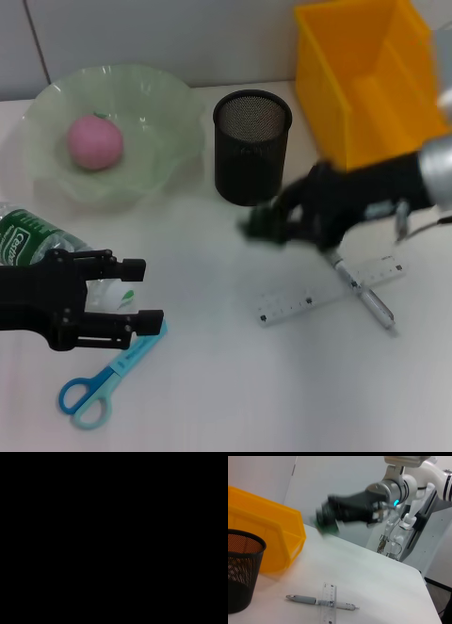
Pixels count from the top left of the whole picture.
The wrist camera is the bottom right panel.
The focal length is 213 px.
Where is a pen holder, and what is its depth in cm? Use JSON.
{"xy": [242, 568], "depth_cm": 29.8}
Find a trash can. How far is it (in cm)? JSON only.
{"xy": [270, 533], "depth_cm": 40.4}
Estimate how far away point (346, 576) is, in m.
0.56
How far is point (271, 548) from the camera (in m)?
0.41
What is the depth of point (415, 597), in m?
0.58
